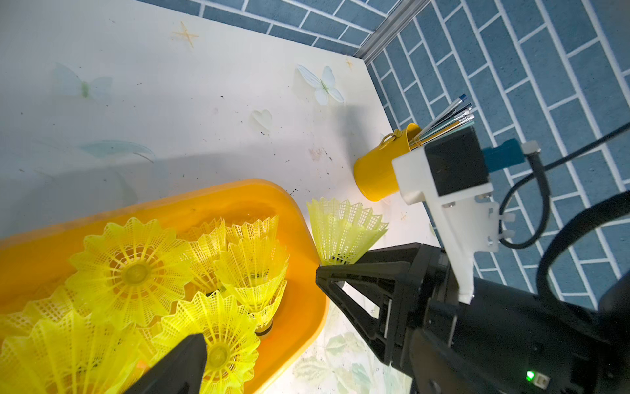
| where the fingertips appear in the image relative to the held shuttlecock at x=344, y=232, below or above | Below. |
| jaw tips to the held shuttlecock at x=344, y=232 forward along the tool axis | 9.4 centimetres. |
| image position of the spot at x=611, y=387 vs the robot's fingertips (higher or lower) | Lower. |
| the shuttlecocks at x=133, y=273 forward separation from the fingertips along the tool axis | 5.8 centimetres. |
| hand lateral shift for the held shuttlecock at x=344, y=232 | Right: 3.0 centimetres. |
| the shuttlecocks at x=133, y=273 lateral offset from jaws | Left: 12.4 centimetres. |
